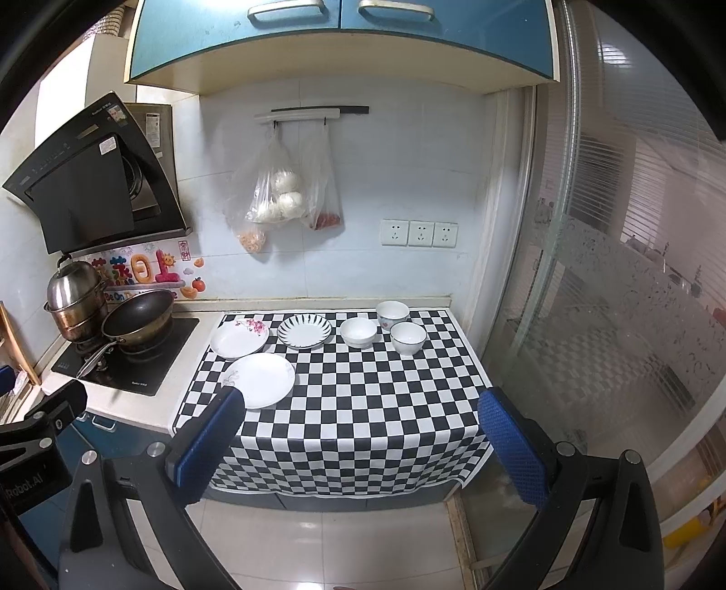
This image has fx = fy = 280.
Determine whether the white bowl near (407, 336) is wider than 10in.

nope

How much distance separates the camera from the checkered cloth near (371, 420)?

~28.4in

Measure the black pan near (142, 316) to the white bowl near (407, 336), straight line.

~42.6in

